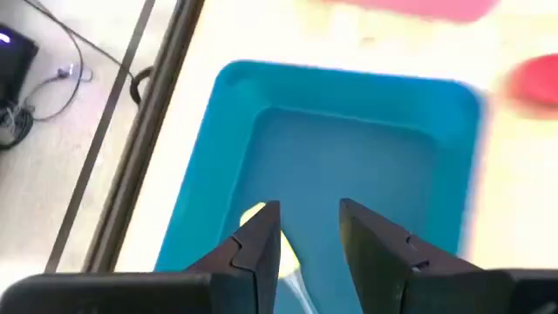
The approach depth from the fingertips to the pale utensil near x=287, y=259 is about 3.7 inches.
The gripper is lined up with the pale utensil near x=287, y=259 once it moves 0.2 inches to the left and 4.0 inches down.
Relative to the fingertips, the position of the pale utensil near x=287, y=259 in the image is lower.
